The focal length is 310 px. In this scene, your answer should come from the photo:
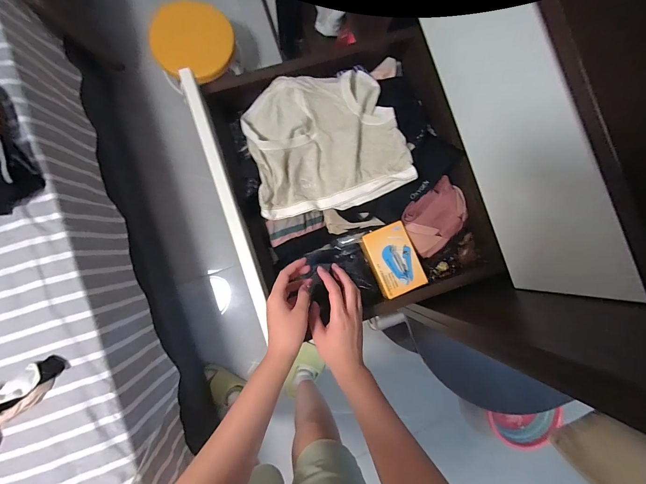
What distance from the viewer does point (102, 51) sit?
1.084m

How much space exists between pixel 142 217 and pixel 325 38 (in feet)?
3.002

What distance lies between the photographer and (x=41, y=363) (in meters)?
0.622

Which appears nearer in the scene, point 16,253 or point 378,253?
point 378,253

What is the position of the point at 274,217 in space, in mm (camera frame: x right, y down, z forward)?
(-81, -40, 525)

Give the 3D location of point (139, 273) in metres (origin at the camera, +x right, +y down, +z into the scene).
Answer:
(-0.583, 0.099, 0.994)

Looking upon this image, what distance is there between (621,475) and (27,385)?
0.879 meters

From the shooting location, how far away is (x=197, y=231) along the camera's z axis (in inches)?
47.56

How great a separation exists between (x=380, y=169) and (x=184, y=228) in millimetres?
913

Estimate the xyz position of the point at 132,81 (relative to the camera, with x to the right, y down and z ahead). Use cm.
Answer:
(-68.5, -57.6, 112.3)

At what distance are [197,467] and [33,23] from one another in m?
1.083

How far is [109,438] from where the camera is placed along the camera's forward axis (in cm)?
64.3

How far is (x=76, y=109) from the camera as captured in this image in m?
0.828

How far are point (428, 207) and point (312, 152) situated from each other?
22.0 centimetres

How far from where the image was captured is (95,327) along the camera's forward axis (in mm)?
663

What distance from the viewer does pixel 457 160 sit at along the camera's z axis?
54.2 centimetres

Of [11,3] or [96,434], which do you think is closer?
[96,434]

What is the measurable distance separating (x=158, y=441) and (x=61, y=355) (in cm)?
29.1

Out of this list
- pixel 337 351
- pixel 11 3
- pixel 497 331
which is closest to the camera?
pixel 337 351

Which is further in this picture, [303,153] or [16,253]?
[16,253]

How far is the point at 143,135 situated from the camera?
3.548ft

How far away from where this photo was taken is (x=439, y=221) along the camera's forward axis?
1.771ft

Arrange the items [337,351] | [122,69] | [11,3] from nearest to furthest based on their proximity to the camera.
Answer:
[337,351], [11,3], [122,69]
